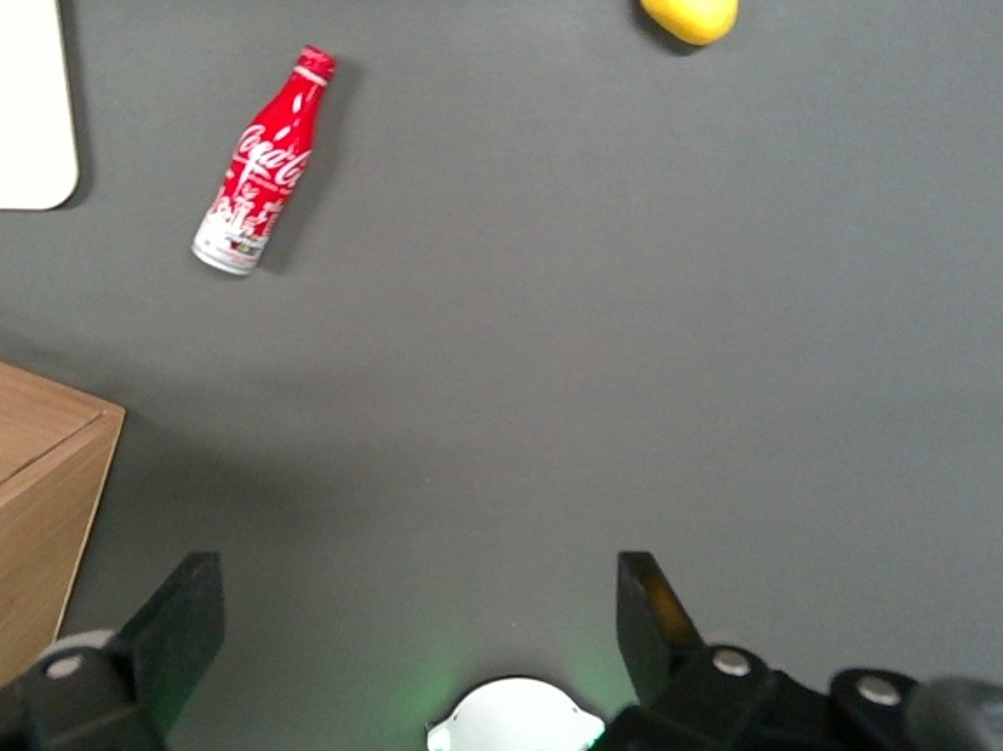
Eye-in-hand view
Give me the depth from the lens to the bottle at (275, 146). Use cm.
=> roughly 51 centimeters
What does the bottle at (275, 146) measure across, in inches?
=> roughly 2 inches
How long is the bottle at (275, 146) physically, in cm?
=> roughly 19 centimeters
